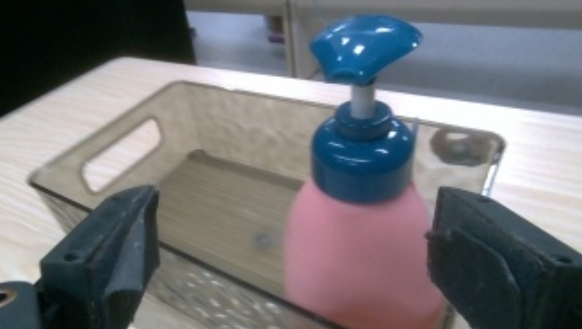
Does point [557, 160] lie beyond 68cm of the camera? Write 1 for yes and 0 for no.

0

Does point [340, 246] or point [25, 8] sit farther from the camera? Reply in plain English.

The more distant is point [25, 8].

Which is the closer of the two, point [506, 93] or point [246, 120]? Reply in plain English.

Point [246, 120] is nearer the lens.

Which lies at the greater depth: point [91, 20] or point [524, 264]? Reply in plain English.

I'd go with point [91, 20].

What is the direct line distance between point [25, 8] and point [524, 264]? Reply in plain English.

Estimated: 116cm.

